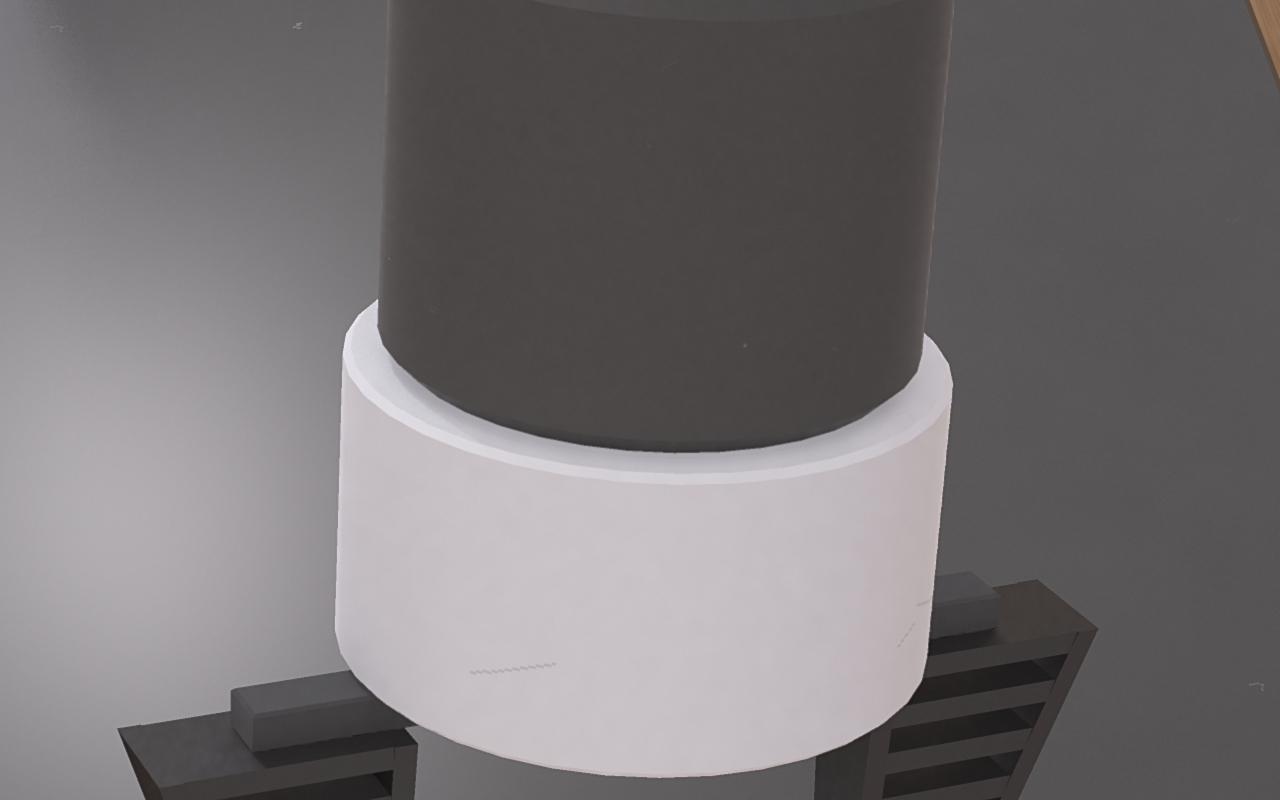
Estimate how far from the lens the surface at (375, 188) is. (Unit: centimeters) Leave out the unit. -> 83.4
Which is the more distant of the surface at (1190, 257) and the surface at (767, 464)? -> surface at (1190, 257)
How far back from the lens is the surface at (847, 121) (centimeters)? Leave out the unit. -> 48.1
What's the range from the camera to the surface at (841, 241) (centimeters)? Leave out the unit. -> 48.7
